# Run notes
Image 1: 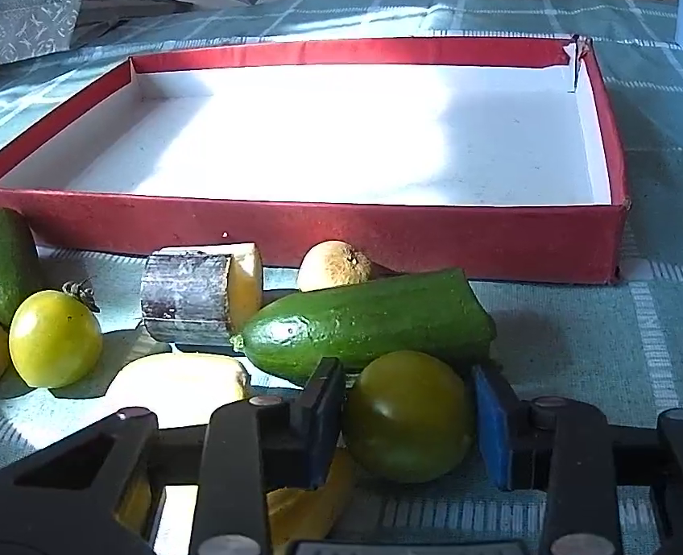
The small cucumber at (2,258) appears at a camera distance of 224 millimeters.
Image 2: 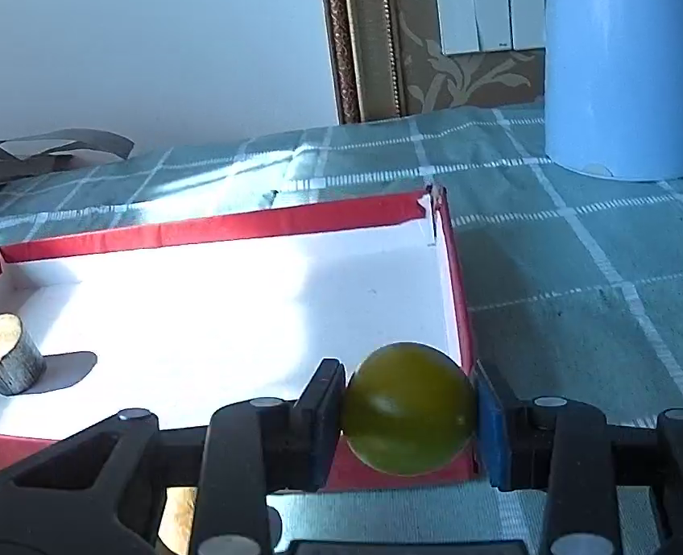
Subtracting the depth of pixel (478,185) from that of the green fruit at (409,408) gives -328 millimeters.
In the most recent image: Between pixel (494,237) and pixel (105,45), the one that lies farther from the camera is pixel (105,45).
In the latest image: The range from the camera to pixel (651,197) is 391 millimeters.
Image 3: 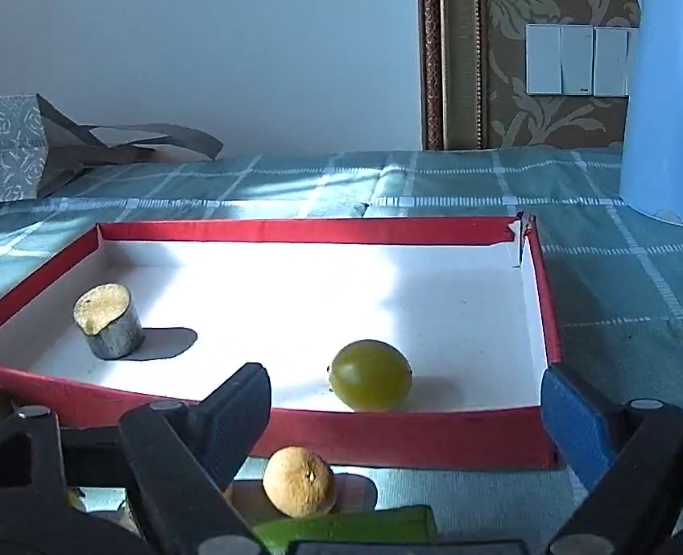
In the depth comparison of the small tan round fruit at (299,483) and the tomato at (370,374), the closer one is the small tan round fruit.
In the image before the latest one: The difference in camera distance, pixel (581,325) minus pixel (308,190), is -216 millimeters.
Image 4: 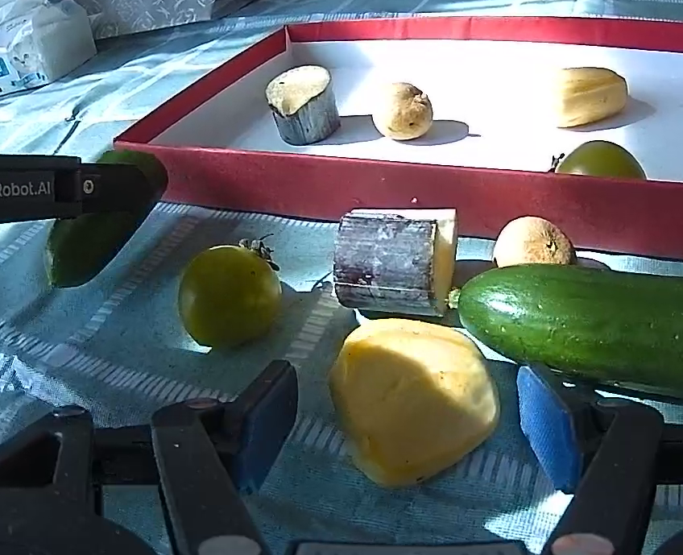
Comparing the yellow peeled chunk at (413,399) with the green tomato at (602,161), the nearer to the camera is the yellow peeled chunk.
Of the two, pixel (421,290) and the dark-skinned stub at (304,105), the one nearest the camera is pixel (421,290).
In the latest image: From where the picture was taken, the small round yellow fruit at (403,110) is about 285 millimeters away.
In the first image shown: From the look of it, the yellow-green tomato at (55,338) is 188 millimeters from the camera.
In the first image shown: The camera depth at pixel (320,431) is 104 millimeters.
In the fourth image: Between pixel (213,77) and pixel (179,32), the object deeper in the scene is pixel (179,32).
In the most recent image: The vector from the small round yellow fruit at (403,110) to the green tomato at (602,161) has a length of 113 millimeters.
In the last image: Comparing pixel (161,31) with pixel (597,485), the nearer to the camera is pixel (597,485).
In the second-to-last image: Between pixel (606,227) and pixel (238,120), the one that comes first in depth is pixel (606,227).
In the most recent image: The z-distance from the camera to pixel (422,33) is 375 millimeters.
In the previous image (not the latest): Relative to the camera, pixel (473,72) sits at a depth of 703 millimeters.
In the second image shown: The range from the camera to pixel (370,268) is 351 millimeters.
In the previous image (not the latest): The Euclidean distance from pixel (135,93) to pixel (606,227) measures 698 millimeters.
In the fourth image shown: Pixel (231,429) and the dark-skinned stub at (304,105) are 227 millimeters apart.
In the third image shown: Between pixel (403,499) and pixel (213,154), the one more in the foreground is pixel (403,499).
